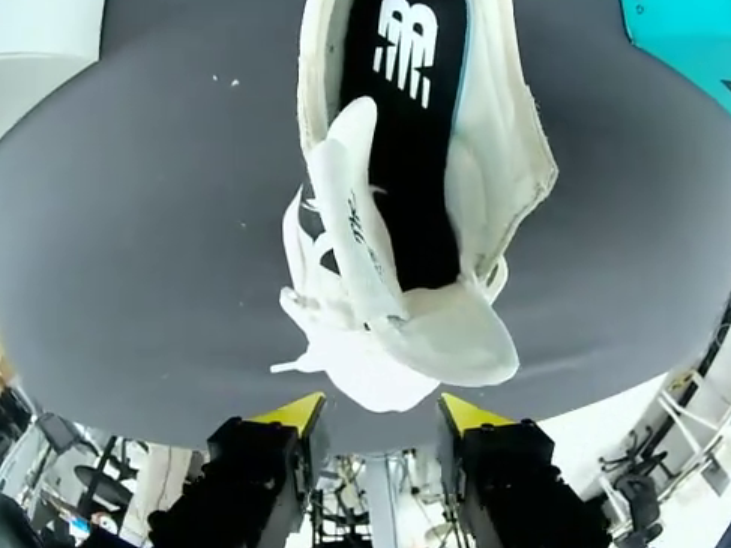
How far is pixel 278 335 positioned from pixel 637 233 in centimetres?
32.3

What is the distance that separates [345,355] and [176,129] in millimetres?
178

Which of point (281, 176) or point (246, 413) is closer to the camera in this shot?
point (281, 176)

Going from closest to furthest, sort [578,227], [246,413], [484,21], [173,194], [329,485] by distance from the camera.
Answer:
[484,21] → [173,194] → [578,227] → [246,413] → [329,485]

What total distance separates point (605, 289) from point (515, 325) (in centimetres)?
10.1

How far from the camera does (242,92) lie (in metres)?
0.158

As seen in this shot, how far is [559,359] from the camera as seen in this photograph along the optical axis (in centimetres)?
26.4

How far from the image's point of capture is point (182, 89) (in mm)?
152

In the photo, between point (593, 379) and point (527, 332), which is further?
point (593, 379)

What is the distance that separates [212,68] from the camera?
0.149 m

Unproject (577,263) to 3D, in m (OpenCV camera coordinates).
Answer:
(0.172, -0.010, 0.218)

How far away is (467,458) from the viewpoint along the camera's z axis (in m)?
0.069

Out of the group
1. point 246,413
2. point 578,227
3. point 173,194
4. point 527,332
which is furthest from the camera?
point 246,413

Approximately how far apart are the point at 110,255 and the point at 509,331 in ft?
1.095

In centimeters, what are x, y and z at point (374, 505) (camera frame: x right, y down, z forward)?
(1.7, 70.0, 78.1)

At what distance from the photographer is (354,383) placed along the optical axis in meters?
0.189

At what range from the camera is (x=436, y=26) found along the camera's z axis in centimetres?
11.2

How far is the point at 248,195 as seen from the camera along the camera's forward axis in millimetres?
186

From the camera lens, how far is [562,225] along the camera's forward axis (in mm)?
204

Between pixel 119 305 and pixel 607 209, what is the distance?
415 mm

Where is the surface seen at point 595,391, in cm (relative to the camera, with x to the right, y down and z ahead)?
(28.3, 14.4, 29.9)

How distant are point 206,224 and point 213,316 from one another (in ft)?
0.234

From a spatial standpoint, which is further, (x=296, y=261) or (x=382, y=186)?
(x=296, y=261)
